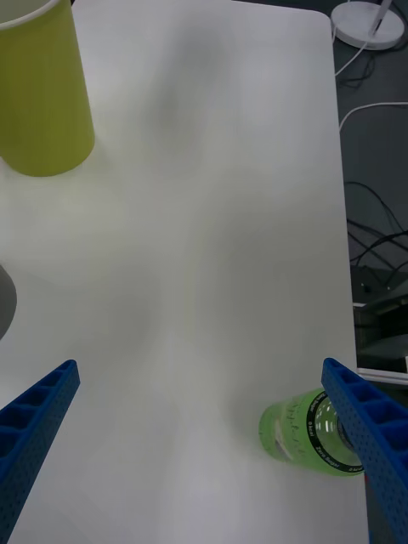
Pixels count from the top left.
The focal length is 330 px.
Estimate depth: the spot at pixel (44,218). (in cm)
50.9 centimetres.

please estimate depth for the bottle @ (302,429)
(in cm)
25.1 centimetres.

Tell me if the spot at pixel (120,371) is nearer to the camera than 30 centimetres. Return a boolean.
False

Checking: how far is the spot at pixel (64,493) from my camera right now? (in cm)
35.7 centimetres.

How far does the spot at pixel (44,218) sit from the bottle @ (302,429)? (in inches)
18.0 inches.

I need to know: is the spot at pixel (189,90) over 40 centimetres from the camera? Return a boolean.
True

